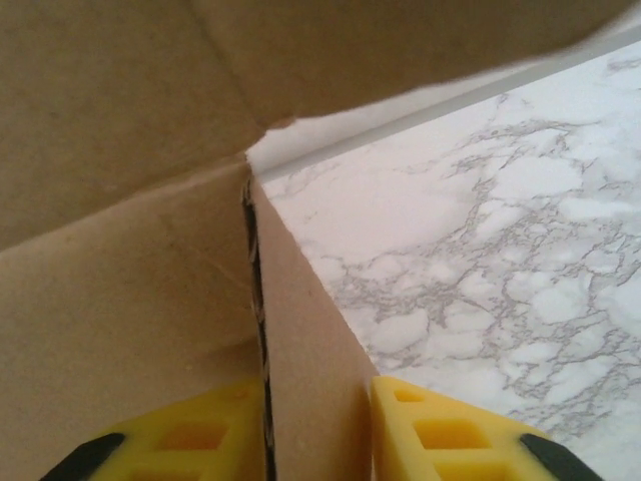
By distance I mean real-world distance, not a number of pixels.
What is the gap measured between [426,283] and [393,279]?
23 millimetres

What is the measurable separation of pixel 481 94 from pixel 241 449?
372mm

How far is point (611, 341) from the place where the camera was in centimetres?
20.8

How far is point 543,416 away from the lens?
0.199m

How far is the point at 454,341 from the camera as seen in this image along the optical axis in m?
0.236

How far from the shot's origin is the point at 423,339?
0.797 ft

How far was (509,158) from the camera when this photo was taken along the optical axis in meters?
0.300

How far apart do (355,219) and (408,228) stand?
4.5 cm

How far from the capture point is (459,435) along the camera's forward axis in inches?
2.79

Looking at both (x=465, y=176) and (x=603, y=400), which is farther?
(x=465, y=176)

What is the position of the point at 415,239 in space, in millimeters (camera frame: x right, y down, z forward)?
(69, -3, 287)

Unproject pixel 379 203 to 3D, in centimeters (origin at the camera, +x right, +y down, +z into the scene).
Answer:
(4.8, -3.2, 31.9)

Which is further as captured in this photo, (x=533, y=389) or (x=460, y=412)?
(x=533, y=389)

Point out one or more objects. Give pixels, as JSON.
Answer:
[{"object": "standing wall", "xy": [301, 332]}]

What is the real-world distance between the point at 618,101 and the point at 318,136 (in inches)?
9.77

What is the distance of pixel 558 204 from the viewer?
0.865 feet

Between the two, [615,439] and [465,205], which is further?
[465,205]

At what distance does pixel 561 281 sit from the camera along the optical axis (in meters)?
0.234
